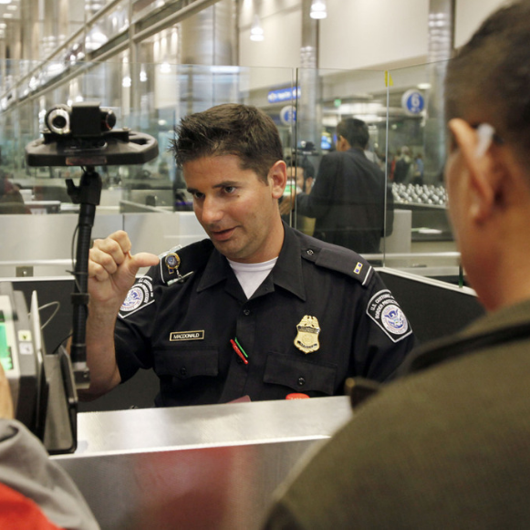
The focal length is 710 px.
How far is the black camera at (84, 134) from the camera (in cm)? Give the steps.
Endpoints: (26, 146), (158, 146)
Real size ≈ 19.4 cm
Size in pixels = 158 - 26 = 132 px
Depth = focal length · real size / size in pixels = 710 · 19.4 / 132 = 104.3 cm
